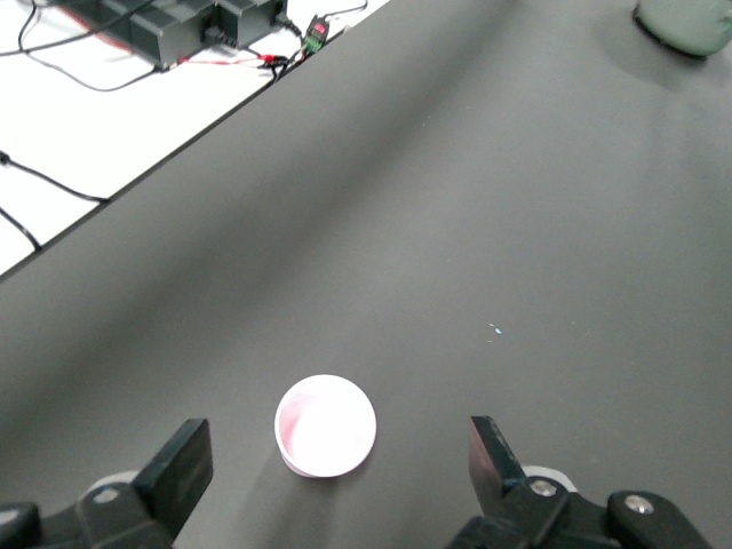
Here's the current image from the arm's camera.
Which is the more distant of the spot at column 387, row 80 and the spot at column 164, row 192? the spot at column 387, row 80
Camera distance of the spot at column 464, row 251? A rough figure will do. 569 millimetres
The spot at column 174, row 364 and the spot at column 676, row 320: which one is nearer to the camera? the spot at column 174, row 364
